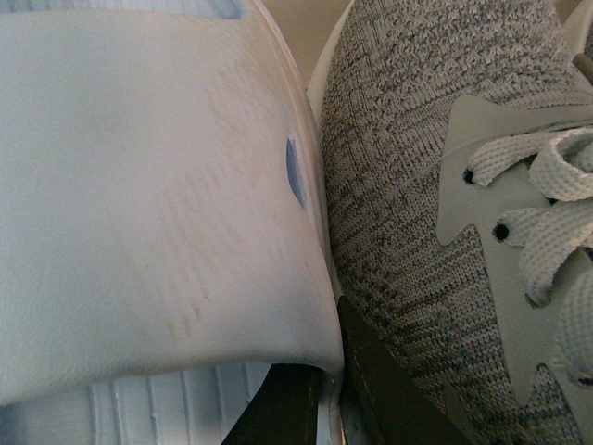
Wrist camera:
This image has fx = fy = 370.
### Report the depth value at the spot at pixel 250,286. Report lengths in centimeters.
6.4 centimeters

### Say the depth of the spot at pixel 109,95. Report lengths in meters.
0.067 meters

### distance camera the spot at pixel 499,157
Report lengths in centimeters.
7.7 centimeters

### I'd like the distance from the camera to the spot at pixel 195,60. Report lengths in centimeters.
7.4 centimeters

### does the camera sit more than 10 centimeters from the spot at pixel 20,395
no

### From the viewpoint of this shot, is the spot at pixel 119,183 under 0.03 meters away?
no

